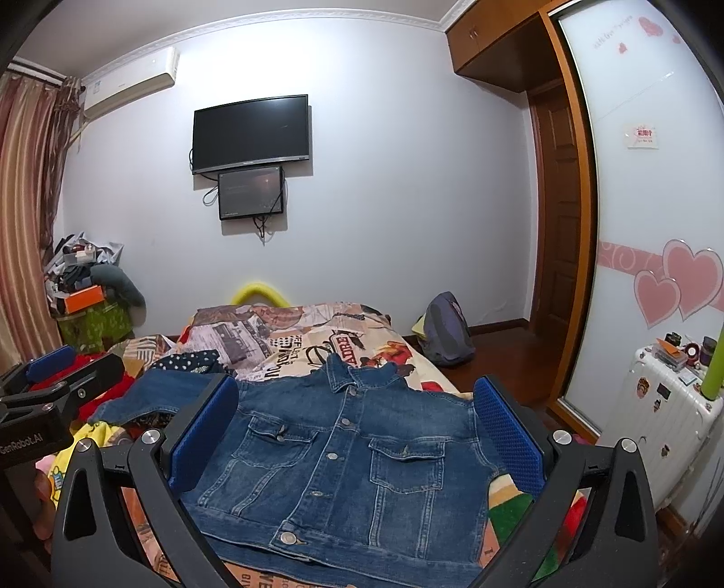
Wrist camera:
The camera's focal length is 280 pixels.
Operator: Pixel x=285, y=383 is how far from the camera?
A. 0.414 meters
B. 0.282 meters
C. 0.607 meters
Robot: C
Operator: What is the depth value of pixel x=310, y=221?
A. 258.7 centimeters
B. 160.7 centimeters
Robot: B
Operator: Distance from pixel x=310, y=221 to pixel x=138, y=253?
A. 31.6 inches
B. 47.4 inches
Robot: B
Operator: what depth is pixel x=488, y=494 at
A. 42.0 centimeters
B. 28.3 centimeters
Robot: B
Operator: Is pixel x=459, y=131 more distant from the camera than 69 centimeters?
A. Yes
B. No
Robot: A
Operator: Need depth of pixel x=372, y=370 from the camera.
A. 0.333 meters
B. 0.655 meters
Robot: B
